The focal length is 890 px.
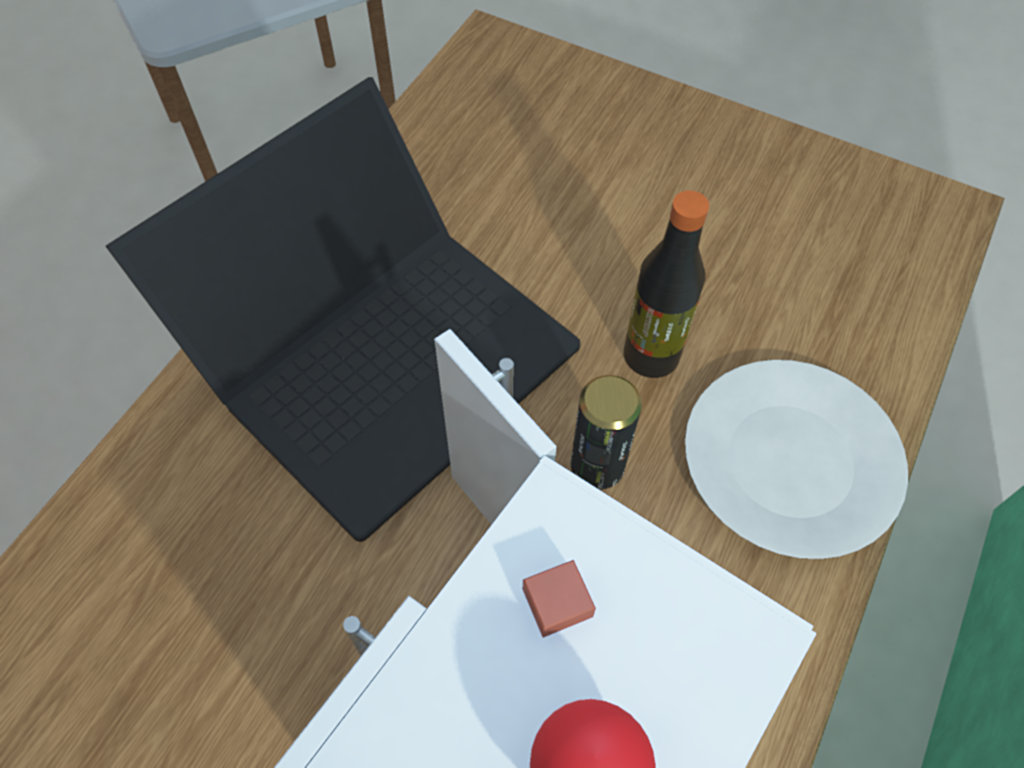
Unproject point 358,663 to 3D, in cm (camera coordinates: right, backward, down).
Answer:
(-9.2, -52.8, 16.7)

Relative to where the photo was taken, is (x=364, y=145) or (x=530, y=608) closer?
(x=530, y=608)

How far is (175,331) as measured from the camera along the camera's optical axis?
2.744 ft

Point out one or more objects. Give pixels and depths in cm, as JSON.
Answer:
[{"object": "block", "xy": [558, 598], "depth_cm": 52.7}, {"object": "bottle", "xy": [668, 291], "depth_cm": 79.4}]

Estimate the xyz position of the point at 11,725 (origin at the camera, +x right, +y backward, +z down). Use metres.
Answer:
(-0.419, -0.742, 0.286)

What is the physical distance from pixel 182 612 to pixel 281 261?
0.34 meters

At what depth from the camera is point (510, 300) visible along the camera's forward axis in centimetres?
95.2

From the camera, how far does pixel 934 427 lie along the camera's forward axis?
1.62 meters

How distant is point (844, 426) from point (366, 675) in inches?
22.23

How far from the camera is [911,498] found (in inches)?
61.08

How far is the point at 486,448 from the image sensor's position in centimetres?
69.7

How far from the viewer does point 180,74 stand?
2091 millimetres

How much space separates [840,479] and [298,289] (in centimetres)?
56.9

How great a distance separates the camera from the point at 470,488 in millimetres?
819

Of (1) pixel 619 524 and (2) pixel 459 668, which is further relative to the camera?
(1) pixel 619 524

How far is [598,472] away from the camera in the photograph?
32.08 inches

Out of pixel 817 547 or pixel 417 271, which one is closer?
pixel 817 547

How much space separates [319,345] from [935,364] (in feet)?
2.11
